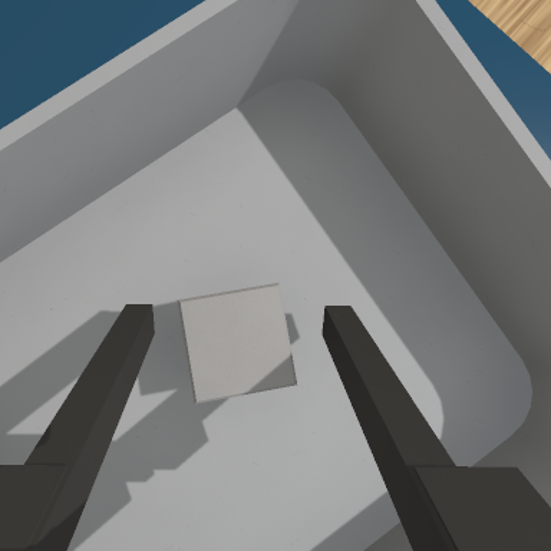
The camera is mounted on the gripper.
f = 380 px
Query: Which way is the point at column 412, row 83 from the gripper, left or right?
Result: Right.
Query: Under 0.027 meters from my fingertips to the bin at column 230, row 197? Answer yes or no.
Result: No.
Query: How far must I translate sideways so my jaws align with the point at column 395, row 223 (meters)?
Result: Looks like 0.071 meters to the right.
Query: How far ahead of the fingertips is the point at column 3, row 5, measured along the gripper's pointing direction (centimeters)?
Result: 7.5 centimeters or so.
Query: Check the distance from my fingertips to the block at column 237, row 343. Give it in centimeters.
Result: That's about 1.7 centimeters.
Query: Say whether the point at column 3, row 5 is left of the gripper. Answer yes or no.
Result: Yes.
